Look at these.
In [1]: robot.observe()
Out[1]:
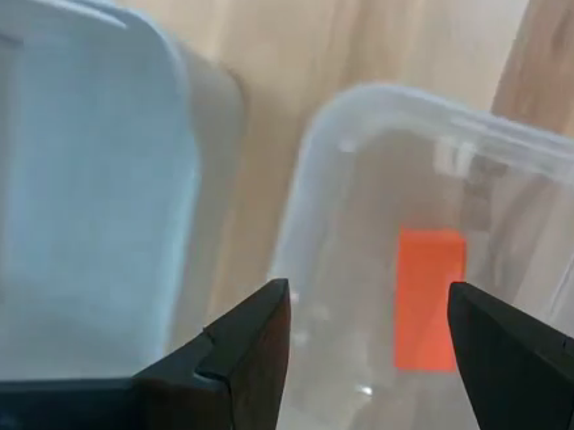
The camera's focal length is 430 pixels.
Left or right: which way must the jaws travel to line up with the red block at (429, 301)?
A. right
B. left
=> A
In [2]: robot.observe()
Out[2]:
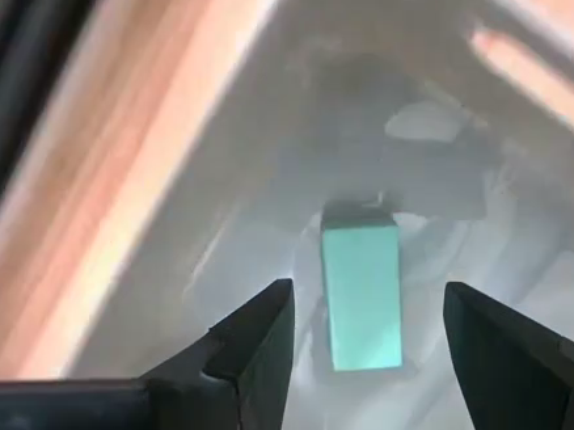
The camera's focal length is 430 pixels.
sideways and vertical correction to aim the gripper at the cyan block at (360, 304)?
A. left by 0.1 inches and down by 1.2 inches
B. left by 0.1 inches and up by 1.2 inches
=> A
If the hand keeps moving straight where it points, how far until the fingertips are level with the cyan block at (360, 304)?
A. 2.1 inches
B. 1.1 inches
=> A
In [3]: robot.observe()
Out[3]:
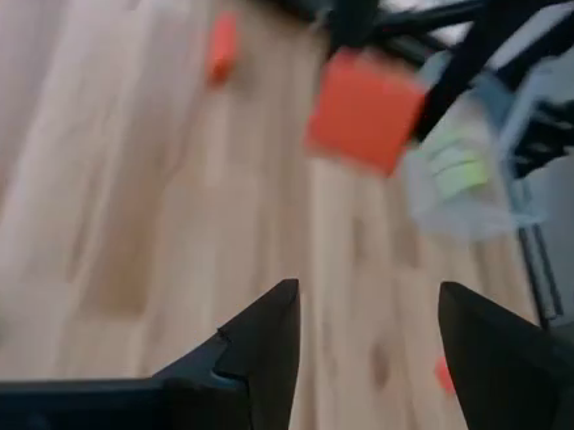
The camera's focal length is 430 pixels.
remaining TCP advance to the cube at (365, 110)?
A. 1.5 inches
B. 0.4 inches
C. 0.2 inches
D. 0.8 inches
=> A
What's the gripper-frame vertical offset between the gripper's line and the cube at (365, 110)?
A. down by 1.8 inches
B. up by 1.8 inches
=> B
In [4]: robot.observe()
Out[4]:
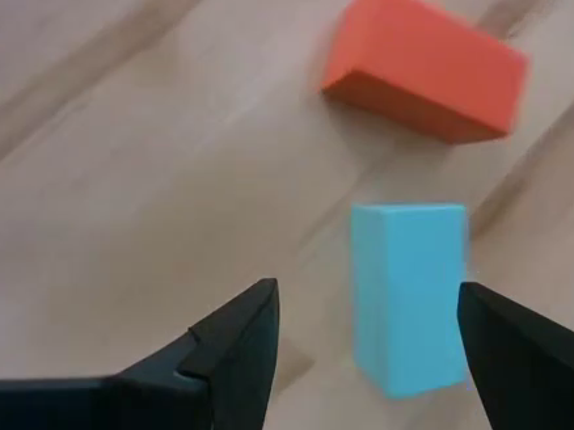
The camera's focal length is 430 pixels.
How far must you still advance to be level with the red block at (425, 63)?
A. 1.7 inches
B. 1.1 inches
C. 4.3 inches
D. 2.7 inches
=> A
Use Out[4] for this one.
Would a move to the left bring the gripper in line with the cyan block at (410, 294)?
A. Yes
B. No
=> B
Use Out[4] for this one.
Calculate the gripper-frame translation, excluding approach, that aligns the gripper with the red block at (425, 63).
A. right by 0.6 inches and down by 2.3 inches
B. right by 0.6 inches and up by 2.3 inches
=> B
